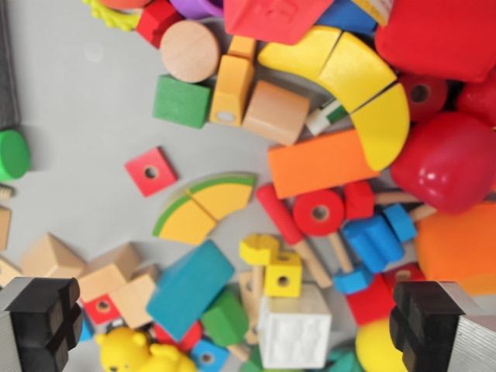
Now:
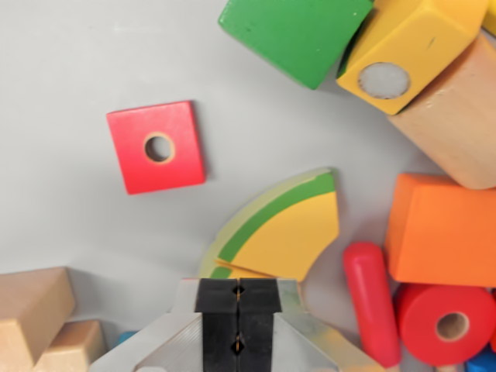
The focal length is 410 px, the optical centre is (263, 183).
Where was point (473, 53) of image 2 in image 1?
[255, 94]
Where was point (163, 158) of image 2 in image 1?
[154, 176]
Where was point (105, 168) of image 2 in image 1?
[131, 189]
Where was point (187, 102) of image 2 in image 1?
[157, 147]
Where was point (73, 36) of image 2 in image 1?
[98, 136]
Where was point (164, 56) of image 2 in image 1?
[140, 130]
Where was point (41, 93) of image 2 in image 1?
[93, 164]
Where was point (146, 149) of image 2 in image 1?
[145, 174]
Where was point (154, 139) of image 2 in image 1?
[148, 169]
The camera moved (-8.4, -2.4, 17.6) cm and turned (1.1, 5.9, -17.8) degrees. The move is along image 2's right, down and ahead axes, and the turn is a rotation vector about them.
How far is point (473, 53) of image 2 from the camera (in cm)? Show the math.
Match in image 1: (255, 94)
Lens distortion: too large to triangulate
Depth by eye ~ 13.2 cm
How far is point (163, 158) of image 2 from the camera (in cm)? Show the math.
Match in image 1: (154, 176)
Lens distortion: small
Corrected for the turn = (154, 176) rotated by (-1.1, -5.9, 17.8) degrees = (115, 143)
Parallax in x = 115 - 163 = -48 px
Pixels from centre = 115 - 263 = -148 px
Depth = (focal length * move right - pixels from centre * move ahead) / parallax = (410 * (-8.4) - (-148) * 17.6) / (-48) = (-3444 - (-2604.8)) / (-48) = -839.2 / (-48) = 17.5 cm
